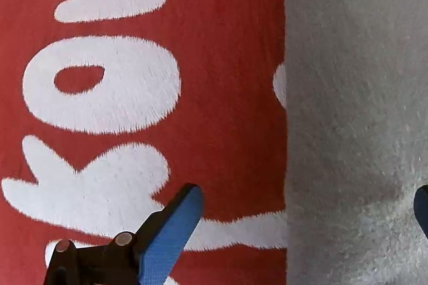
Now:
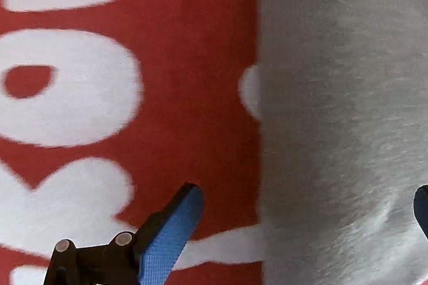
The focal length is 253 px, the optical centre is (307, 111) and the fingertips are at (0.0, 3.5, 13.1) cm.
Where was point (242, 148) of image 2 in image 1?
[273, 136]
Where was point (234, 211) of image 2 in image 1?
[264, 196]
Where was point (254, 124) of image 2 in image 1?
[284, 115]
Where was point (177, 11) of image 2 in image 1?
[211, 17]
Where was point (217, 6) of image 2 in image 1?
[248, 11]
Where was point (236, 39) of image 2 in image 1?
[267, 40]
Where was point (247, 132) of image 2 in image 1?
[278, 122]
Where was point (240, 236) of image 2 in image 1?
[269, 221]
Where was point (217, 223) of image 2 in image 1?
[246, 207]
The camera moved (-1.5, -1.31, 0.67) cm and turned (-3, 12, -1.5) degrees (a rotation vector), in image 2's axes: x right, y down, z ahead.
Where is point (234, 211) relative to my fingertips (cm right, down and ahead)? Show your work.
In image 1: (264, 196)
Lens distortion: too large to triangulate
Depth ≈ 12.7 cm
Right of the camera ≈ -4.0 cm
Down from the camera ≈ 5.5 cm
Offset = (right, down, depth) − fingertips = (-4.0, 5.5, 12.7) − (0.0, 3.5, 13.1) = (-4.0, 2.0, -0.4) cm
Between the fingers? no
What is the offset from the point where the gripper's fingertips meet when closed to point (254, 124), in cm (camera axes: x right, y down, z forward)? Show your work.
In image 1: (284, 115)
Lens distortion: small
Corrected for the turn = (284, 115) rotated by (3, -12, 1.5) degrees = (229, 100)
Disparity in x = 229 − 254 = -25 px
Pixels from centre = 229 − 307 = -78 px
Depth = (focal length × move right − pixels from centre × move ahead) ÷ disparity = (253 × (-1.5) − (-78) × 0.67) ÷ (-25) = (-379.5 − (-52.26)) ÷ (-25) = -327.24 ÷ (-25) = 13.1 cm
Right of the camera = (x − centre x) × depth ÷ focal length = (254 − 307) × 13.1 ÷ 253 = -2.7 cm
Down from the camera = (y − centre y) × depth ÷ focal length = (124 − 111) × 13.1 ÷ 253 = 0.7 cm
Offset = (right, down, depth) − fingertips = (-2.7, 0.7, 13.1) − (0.0, 3.5, 13.1) = (-2.7, -2.8, 0.0) cm
Between the fingers? no
